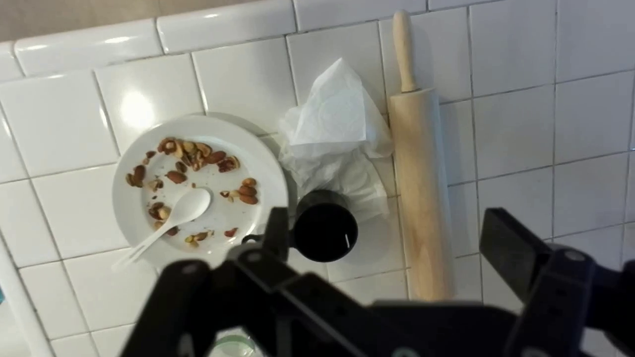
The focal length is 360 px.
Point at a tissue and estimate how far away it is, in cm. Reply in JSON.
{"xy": [338, 114], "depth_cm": 39.6}
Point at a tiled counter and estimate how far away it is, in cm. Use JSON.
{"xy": [513, 124], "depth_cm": 48.1}
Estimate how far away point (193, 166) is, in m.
0.437
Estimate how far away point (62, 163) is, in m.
0.437
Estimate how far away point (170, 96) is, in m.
0.430
